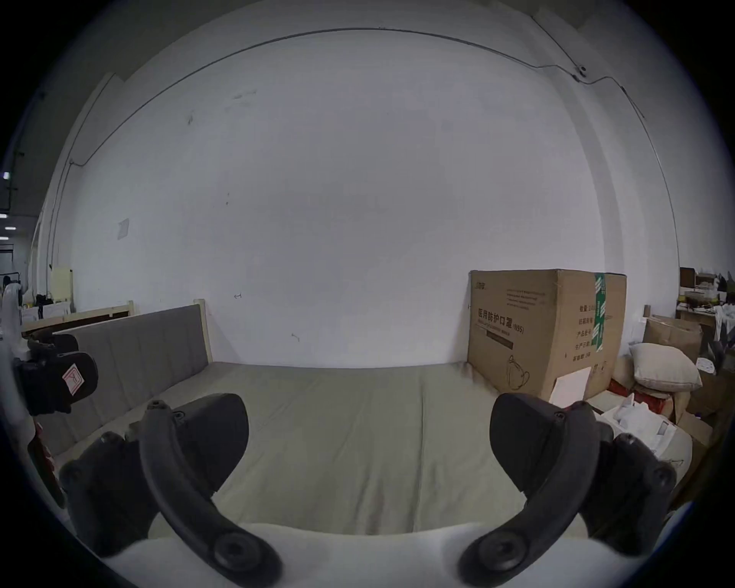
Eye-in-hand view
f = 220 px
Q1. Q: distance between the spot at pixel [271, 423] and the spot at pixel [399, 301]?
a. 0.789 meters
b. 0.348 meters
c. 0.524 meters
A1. a.

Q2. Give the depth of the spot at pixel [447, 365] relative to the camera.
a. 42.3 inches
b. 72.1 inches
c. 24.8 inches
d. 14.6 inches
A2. a.

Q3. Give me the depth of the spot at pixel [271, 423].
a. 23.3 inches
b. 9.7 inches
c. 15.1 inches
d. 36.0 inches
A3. a.

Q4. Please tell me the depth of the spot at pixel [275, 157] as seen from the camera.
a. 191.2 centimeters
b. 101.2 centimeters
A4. b.

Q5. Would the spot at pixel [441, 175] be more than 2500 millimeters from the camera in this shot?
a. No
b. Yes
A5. a.

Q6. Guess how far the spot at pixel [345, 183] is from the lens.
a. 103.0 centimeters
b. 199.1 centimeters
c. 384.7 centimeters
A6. a.

